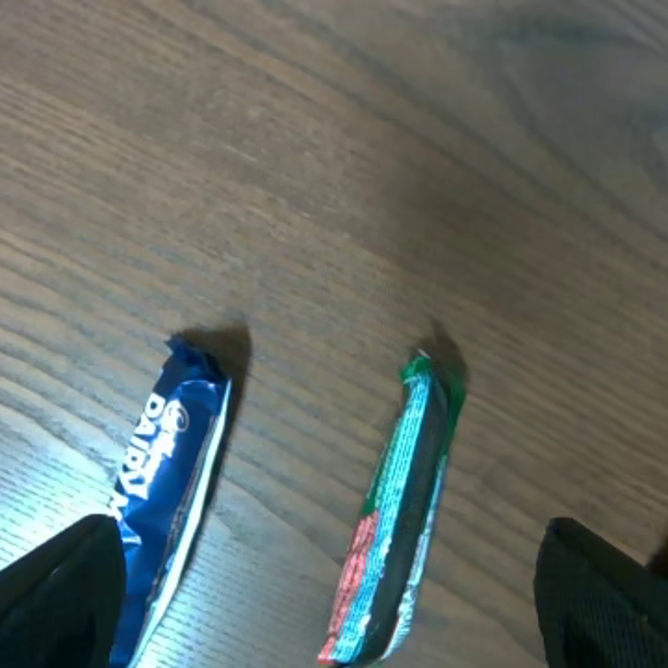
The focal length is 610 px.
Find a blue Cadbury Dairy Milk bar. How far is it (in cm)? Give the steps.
Pixel: (158, 500)
Opposite edges: (114, 495), (200, 517)
Size in pixels = √((200 - 114)² + (517 - 495)²) = 89 px
True size ≈ 3.7 cm
Depth = focal length × true size / size in pixels = 610 × 3.7 / 89 = 25.4 cm
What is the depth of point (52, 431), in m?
0.262
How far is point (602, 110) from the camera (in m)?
0.281
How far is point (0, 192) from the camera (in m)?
0.263
